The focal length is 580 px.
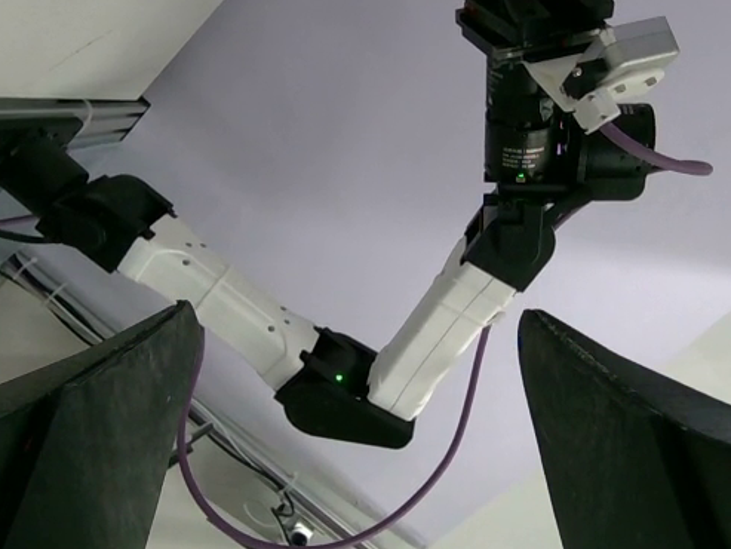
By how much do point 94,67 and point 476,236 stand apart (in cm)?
41.1

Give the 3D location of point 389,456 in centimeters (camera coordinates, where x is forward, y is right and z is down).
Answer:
(100.6, 4.1, 30.9)

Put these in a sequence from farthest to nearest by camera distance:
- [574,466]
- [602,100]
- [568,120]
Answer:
[568,120] > [602,100] > [574,466]

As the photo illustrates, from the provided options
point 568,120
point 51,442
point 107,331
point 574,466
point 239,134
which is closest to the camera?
point 51,442

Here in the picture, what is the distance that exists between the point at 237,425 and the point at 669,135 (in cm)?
81.5

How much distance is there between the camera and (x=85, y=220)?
511 mm

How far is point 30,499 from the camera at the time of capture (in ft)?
0.27

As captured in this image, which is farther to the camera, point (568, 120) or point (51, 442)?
point (568, 120)

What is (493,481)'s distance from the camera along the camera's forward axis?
1.04 meters

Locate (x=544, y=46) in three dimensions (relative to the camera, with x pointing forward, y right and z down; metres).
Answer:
(0.354, 0.113, -0.143)

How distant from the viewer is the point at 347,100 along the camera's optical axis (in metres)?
0.80

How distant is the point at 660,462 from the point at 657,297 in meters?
0.96

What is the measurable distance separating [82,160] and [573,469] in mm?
786

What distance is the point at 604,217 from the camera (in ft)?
2.88

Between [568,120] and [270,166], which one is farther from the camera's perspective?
[270,166]

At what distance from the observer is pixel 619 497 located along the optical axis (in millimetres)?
88

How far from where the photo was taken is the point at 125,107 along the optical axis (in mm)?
733

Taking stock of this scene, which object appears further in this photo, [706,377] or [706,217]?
[706,377]

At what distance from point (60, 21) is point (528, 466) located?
3.141ft

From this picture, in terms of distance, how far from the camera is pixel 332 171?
0.83 m

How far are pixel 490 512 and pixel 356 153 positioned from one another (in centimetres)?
71.3

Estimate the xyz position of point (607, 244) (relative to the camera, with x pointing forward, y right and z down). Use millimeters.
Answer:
(894, 377, -48)

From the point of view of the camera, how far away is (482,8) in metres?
0.38
